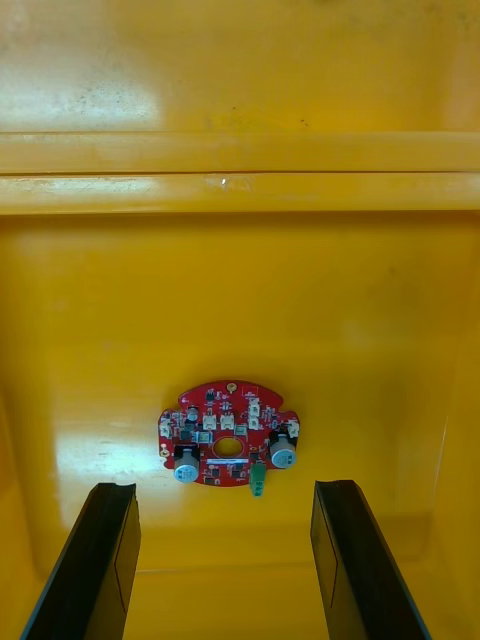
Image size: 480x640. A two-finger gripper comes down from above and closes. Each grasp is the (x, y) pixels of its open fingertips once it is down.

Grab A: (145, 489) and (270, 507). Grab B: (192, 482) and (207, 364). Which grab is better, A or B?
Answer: B

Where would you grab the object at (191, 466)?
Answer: [[150, 460], [278, 479]]

